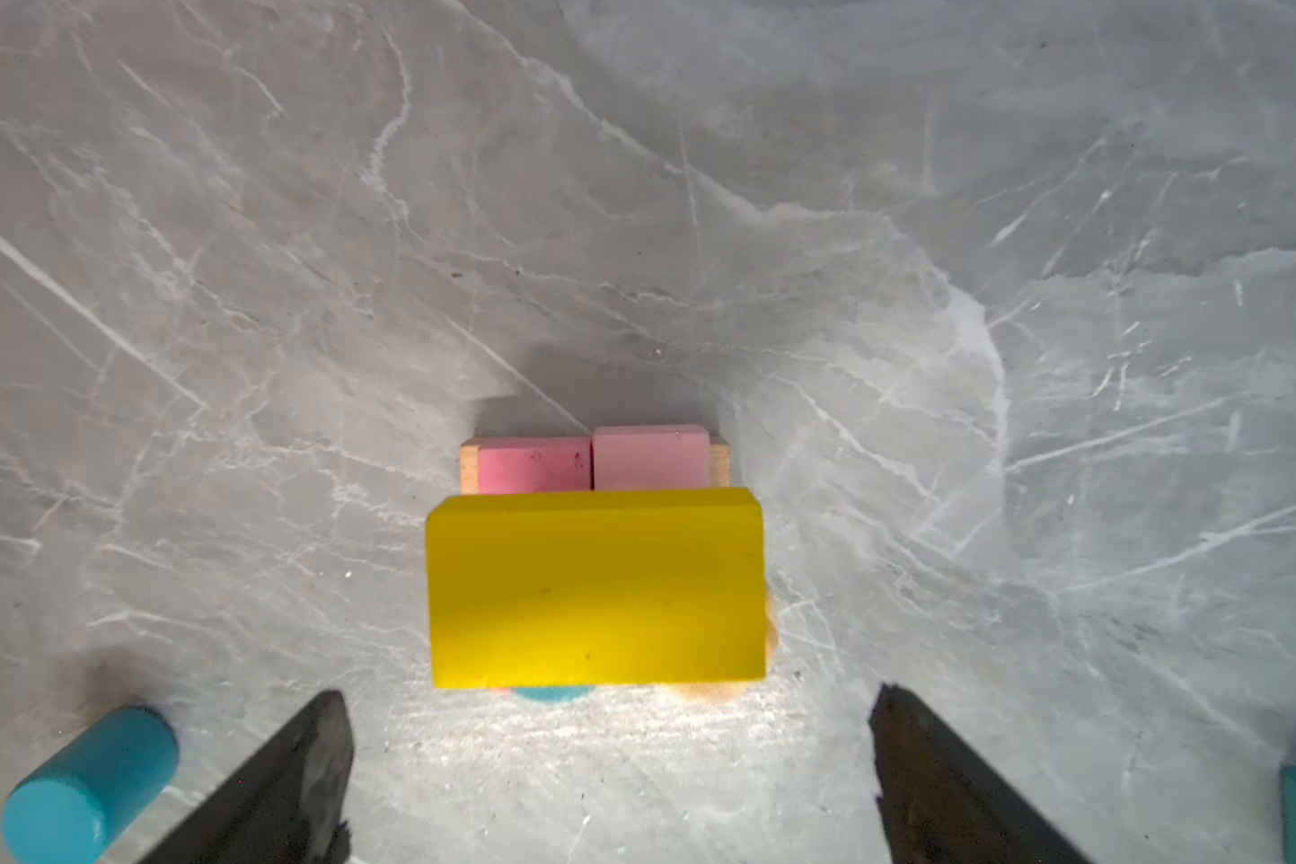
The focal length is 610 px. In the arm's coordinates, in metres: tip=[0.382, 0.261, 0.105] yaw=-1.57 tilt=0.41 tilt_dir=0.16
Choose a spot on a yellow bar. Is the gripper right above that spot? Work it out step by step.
Yellow bar: pixel (587, 586)
Going straight down, the gripper lands at: (611, 674)
Error right in the picture: about -0.004 m
Error up in the picture: about 0.014 m
Picture right, in the arm's axes = (cos(yaw), sin(yaw)) = (cos(-1.57), sin(-1.57)) = (0.001, -1.000)
Picture up, in the arm's axes = (-sin(yaw), cos(yaw)) = (1.000, 0.001)
Move = error right * picture right + error up * picture up = -0.004 * (0.001, -1.000) + 0.014 * (1.000, 0.001) = (0.014, 0.004) m
New position = tip + move = (0.382, 0.261) + (0.014, 0.004) = (0.396, 0.265) m
Distance to move = sqrt(0.014^2 + 0.004^2) = 0.015 m
Lined up (within 0.02 m)? 0.015 < 0.02, so yes
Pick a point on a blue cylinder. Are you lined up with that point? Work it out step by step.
Blue cylinder: pixel (72, 806)
Going straight down, the gripper lands at: (611, 674)
Error right in the picture: about -0.149 m
Error up in the picture: about -0.064 m
Picture right, in the arm's axes = (cos(yaw), sin(yaw)) = (cos(-1.57), sin(-1.57)) = (0.001, -1.000)
Picture up, in the arm's axes = (-sin(yaw), cos(yaw)) = (1.000, 0.001)
Move = error right * picture right + error up * picture up = -0.149 * (0.001, -1.000) + (-0.064) * (1.000, 0.001) = (-0.064, 0.149) m
New position = tip + move = (0.382, 0.261) + (-0.064, 0.149) = (0.318, 0.410) m
Distance to move = sqrt((-0.064)^2 + 0.149^2) = 0.162 m
Lined up (within 0.02 m)? 0.162 >= 0.02, so no
